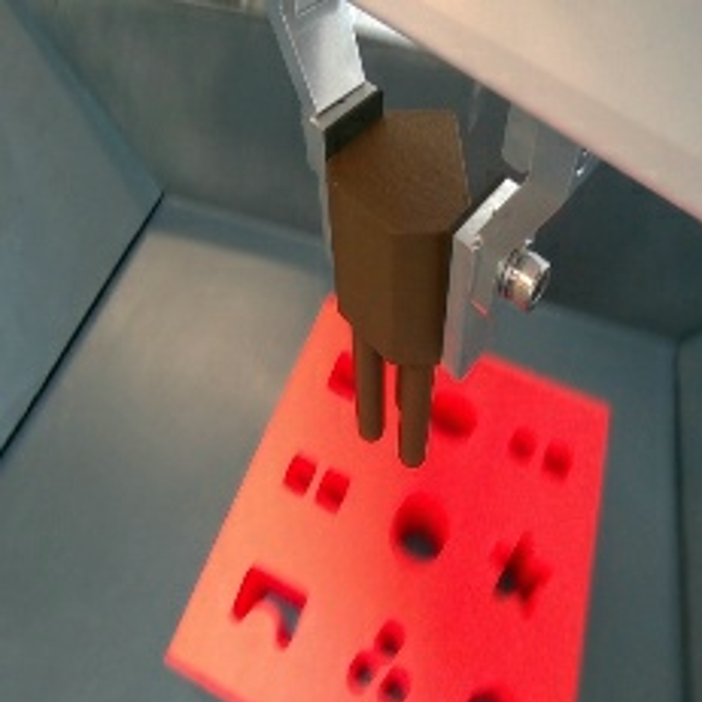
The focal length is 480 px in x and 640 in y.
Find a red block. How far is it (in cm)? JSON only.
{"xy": [387, 621], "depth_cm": 28.7}
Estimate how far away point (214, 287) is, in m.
0.46
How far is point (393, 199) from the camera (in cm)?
11.5
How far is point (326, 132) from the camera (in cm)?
12.4
